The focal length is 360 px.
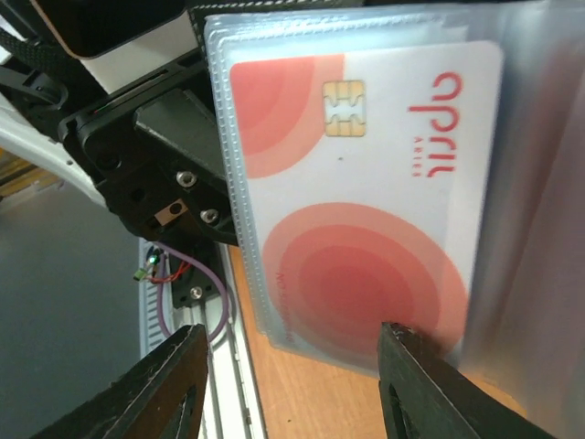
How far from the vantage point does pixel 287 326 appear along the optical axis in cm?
11.0

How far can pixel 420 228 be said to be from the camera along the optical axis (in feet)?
0.25

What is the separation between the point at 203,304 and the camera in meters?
0.43

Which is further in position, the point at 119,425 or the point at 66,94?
the point at 66,94

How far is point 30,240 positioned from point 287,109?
699mm

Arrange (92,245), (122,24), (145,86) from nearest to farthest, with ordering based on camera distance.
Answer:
1. (122,24)
2. (145,86)
3. (92,245)

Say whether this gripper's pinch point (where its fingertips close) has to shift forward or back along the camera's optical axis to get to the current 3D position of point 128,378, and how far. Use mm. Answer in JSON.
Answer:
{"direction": "back", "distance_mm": 29}

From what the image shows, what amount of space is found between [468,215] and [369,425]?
0.31 metres

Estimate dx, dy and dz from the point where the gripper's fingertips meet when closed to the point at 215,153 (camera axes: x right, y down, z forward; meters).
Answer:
(-0.024, -0.054, 0.017)

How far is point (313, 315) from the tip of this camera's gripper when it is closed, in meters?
0.01

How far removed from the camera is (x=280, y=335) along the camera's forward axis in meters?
0.11

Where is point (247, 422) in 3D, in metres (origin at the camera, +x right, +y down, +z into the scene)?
(-0.042, 0.202, 0.352)

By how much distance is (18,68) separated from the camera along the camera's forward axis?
0.762 feet

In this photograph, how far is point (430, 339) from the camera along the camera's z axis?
8.8 cm

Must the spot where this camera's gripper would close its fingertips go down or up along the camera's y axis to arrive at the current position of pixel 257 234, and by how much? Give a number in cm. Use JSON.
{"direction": "up", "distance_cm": 2.9}

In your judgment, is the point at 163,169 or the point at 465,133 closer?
the point at 465,133

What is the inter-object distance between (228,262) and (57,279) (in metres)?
0.29

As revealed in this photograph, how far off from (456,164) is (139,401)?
0.234 ft

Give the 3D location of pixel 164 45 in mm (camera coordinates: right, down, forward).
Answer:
(-46, -63, 131)

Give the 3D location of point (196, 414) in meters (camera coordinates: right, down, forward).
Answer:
(-0.024, 0.050, 0.091)

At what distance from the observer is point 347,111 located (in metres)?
0.07

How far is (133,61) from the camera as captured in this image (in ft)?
0.42

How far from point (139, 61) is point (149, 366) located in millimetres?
108

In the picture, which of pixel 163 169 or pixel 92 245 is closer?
pixel 163 169

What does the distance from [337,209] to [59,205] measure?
0.70 metres

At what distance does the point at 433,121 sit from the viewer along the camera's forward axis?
65 mm

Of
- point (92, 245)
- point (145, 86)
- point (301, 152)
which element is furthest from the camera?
point (92, 245)
